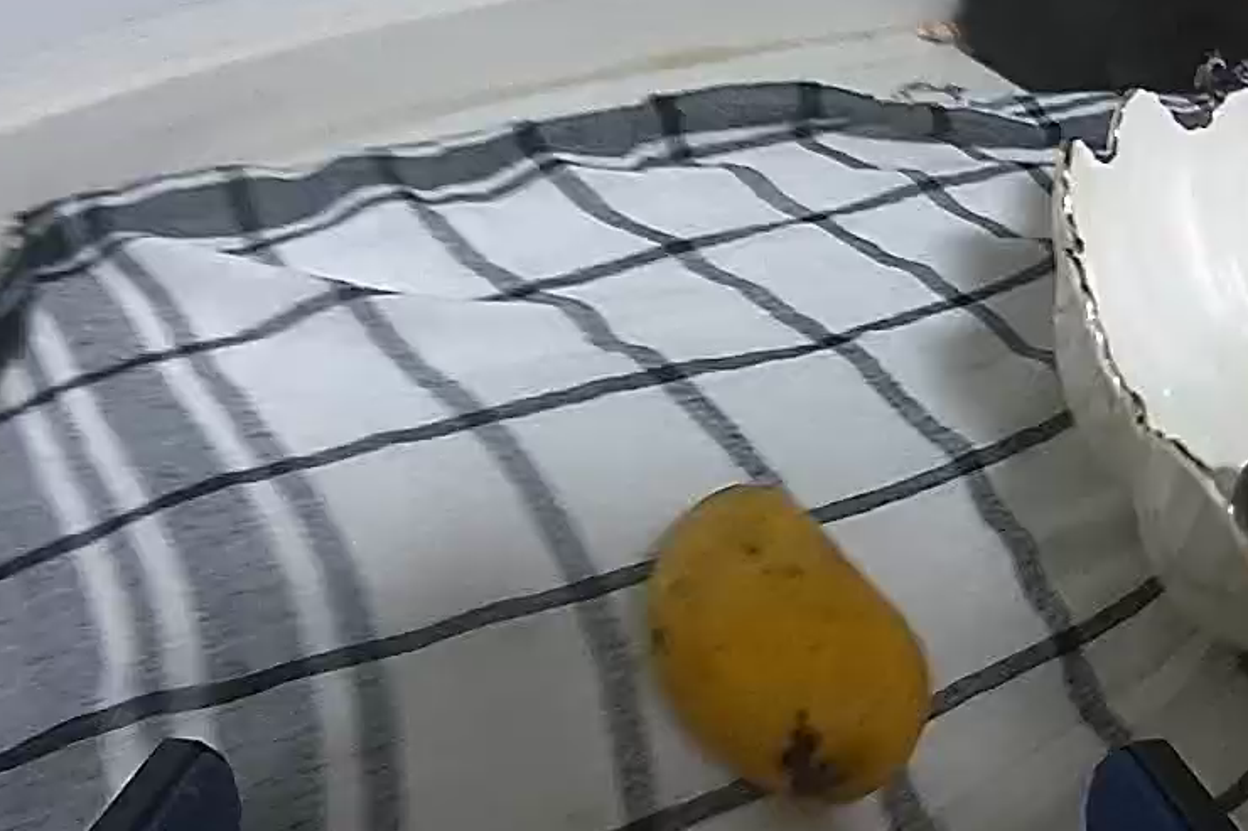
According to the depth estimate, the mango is 18.9 centimetres from the camera.
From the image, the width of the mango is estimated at 4.9 centimetres.
